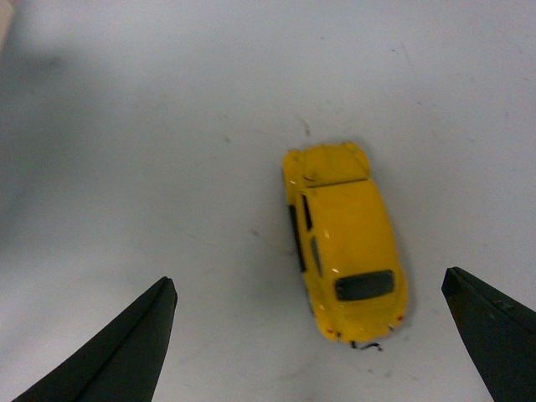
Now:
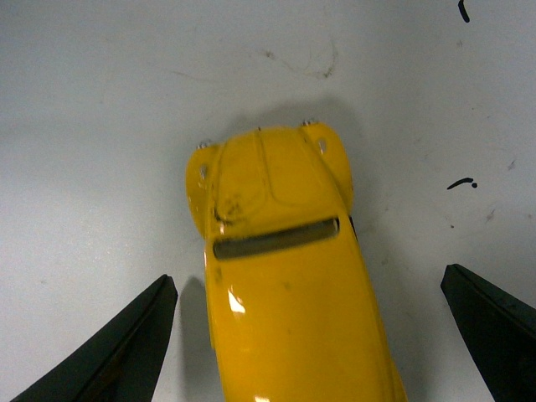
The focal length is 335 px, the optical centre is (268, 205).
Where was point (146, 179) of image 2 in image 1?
hidden
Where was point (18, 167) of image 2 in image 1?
[70, 294]
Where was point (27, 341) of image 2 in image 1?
out of view
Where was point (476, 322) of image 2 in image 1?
on the gripper
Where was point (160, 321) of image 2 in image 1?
on the gripper
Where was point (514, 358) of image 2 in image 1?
on the gripper
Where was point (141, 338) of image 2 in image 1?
on the gripper
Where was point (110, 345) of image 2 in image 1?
on the gripper
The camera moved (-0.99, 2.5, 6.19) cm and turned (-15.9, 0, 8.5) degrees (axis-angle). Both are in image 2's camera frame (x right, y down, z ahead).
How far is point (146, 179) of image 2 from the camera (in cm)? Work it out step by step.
In image 1: hidden, so can't triangulate
Estimated depth ≈ 11.1 cm
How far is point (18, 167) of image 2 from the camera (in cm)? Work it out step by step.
In image 1: (70, 294)
Lens distortion: small
Corrected for the turn = (70, 294) rotated by (15.9, 0, -8.5) degrees = (87, 226)
Shift in x = 87 - 18 = 69 px
Pixels from centre = 87 - 268 = -181 px
Depth = (focal length · move right - pixels from centre · move ahead) / shift = (335 · (-0.99) - (-181) · 6.19) / 69 = (-331.65 - (-1120.39)) / 69 = 788.74 / 69 = 11.4 cm
